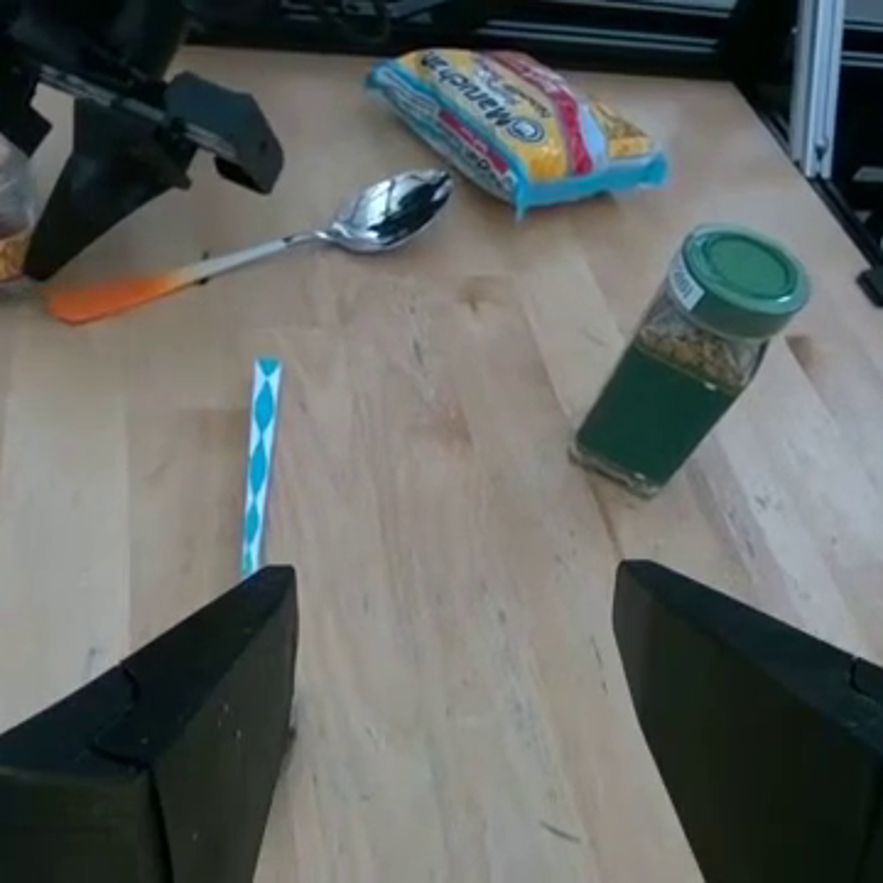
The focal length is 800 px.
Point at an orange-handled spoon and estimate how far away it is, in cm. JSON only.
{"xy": [396, 209], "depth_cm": 39.2}
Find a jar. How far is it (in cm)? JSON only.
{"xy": [732, 295], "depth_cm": 25.7}
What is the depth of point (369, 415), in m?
0.338
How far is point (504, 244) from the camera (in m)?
0.419
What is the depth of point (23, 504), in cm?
28.8
